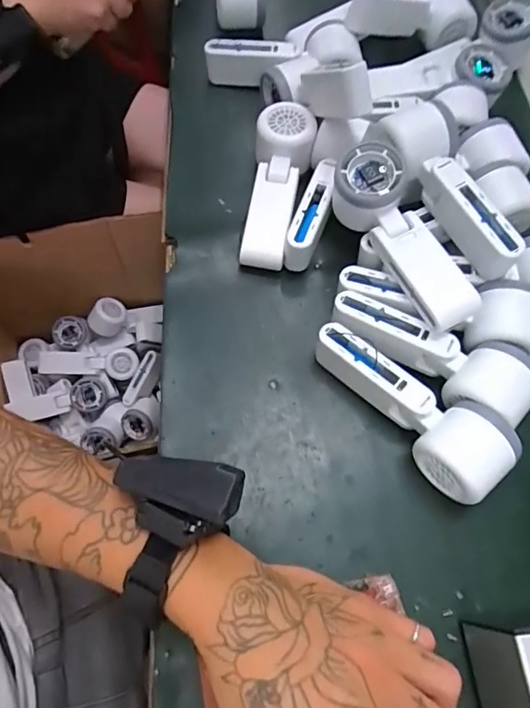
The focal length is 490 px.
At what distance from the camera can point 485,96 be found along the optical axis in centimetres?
48.5

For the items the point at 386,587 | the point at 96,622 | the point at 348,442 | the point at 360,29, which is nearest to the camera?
the point at 386,587

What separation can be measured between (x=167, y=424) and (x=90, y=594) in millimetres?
217

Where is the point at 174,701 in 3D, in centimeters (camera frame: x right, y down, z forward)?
(-5.9, 22.6, 32.0)

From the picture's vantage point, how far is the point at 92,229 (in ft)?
2.347

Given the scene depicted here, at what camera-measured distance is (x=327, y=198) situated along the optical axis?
43.6cm

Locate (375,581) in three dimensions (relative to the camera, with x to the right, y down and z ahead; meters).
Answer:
(0.071, 0.146, 0.315)

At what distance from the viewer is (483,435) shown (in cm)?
35.1

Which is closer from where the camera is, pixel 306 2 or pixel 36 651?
pixel 36 651

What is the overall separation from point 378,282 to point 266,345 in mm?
109

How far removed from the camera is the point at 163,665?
0.325 metres

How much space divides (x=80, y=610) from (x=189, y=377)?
0.260 metres

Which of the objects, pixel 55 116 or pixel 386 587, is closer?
pixel 386 587

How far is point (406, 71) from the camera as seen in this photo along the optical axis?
0.505 meters

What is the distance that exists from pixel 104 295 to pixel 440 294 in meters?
0.618

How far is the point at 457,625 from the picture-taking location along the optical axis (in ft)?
1.116

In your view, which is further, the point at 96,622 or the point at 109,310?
the point at 109,310

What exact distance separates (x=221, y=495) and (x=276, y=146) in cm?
33.2

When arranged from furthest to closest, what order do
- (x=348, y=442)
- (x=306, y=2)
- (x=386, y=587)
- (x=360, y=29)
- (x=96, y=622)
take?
(x=306, y=2), (x=360, y=29), (x=96, y=622), (x=348, y=442), (x=386, y=587)

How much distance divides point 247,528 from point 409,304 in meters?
0.215

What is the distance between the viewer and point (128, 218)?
71.2cm

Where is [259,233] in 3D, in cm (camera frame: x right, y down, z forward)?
(-0.5, -10.9, 44.5)

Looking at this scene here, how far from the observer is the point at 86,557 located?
287 millimetres
